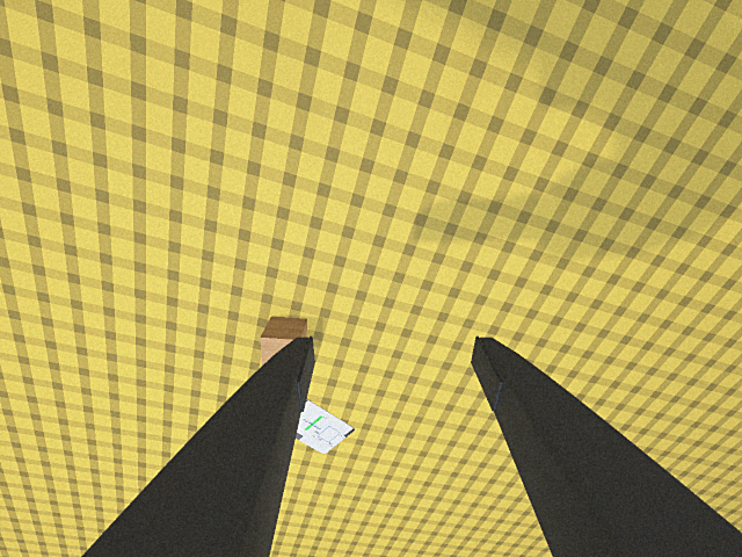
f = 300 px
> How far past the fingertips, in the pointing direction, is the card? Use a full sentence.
The card lies ahead of the gripper tips, along the gripper axis, by 12.4 centimetres.
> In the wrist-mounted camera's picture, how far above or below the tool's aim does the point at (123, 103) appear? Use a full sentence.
To bring the jaws onto the point at (123, 103) vertically in the wrist view, the gripper should travel 9.4 centimetres up.
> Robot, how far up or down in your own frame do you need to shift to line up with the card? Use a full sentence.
The up/down move of the end effector in its own frame that lines it up with the card is 21.0 centimetres down.
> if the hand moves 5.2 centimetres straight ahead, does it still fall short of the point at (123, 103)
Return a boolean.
true
